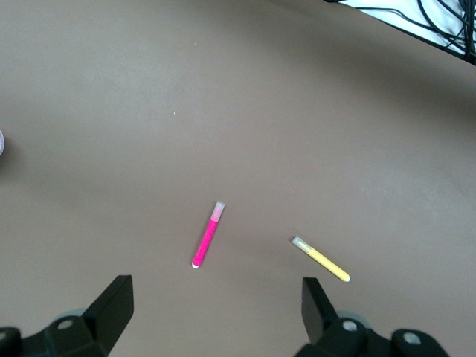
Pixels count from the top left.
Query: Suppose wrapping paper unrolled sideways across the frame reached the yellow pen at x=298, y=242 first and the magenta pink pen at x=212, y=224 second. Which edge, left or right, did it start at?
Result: right
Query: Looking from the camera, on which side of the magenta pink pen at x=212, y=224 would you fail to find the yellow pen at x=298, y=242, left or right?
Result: left
